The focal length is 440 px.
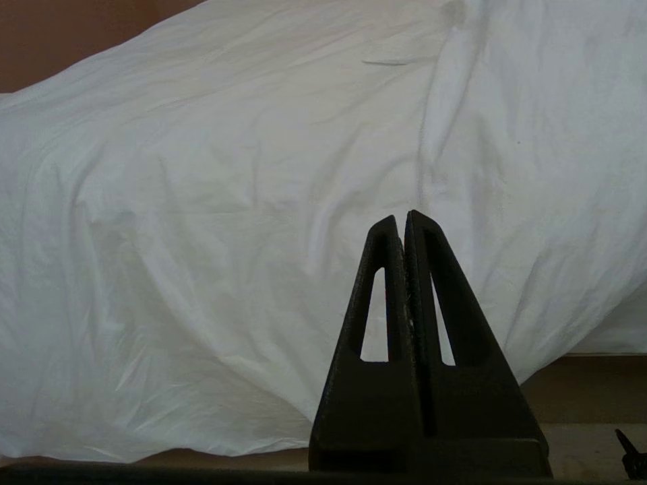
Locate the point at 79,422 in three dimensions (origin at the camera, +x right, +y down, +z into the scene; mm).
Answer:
(-318, 236, 598)

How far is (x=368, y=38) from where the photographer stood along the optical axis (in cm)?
72.6

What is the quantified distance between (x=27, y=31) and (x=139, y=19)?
0.801 m

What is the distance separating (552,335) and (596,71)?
0.819 feet

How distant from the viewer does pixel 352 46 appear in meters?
0.692

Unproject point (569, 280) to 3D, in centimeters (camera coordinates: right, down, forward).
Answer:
(21.7, 3.4, 36.6)

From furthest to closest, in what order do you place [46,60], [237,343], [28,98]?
[46,60]
[28,98]
[237,343]

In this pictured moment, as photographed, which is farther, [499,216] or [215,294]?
[215,294]

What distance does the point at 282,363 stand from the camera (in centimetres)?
47.6

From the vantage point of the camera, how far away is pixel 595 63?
0.388 m

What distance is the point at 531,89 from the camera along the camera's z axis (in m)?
0.401

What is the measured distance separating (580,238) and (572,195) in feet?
0.123

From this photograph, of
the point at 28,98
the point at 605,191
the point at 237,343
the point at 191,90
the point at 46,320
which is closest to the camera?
the point at 605,191

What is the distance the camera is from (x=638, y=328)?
470mm

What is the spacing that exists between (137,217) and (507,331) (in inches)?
16.10

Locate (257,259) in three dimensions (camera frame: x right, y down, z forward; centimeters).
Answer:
(-6.9, 1.8, 46.9)

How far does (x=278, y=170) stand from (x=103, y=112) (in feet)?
0.987

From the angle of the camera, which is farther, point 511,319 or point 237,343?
point 237,343

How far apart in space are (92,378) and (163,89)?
41.6 cm

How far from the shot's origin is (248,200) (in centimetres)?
47.5

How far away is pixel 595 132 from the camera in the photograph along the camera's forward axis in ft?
1.191

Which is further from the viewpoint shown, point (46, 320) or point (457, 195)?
point (46, 320)

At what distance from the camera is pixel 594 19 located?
0.415 m
